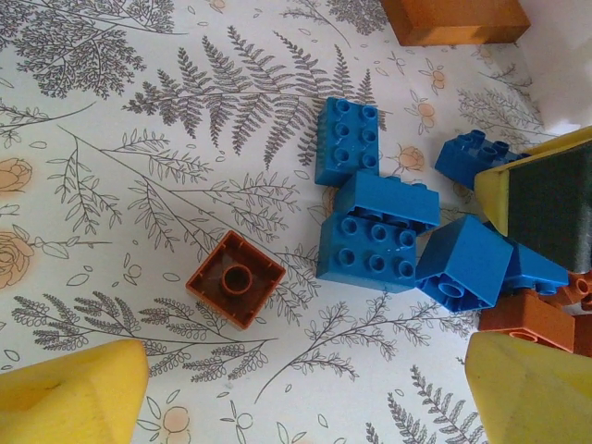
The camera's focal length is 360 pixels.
In this wrist-camera shot, is the orange-brown block located at (237, 277) to the right or the left of the blue block located at (348, 125)?
(a) right (b) left
Answer: b
The blue block located at (348, 125) stays where it is. Does the orange-brown block located at (237, 277) need to move up or down in the image to get there?
(a) up (b) down
Answer: a
Is the blue block located at (348, 125) over 70 millimetres wide?
(a) No (b) Yes
Answer: a
